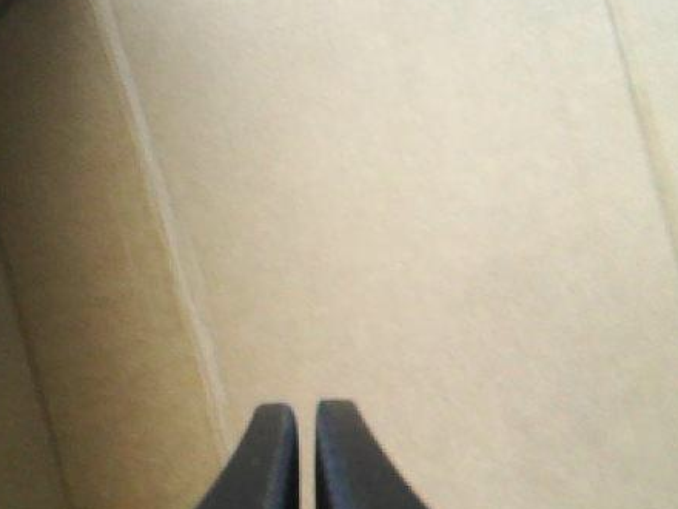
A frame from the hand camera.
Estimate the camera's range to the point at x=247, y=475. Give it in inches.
Maybe 3.6 in.
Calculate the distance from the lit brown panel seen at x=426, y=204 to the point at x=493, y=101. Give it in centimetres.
Roughly 4.2 cm in a straight line.
